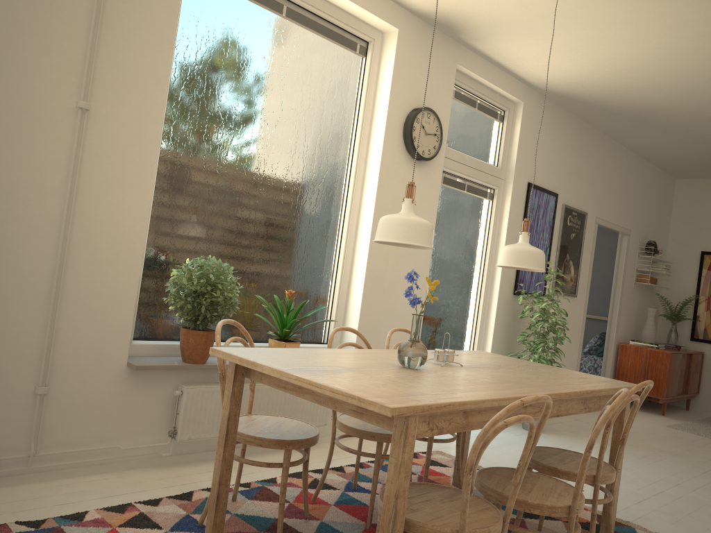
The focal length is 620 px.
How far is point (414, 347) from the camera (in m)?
2.35
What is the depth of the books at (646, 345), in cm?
701.5
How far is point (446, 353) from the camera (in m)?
2.62
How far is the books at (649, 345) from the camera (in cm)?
702.1
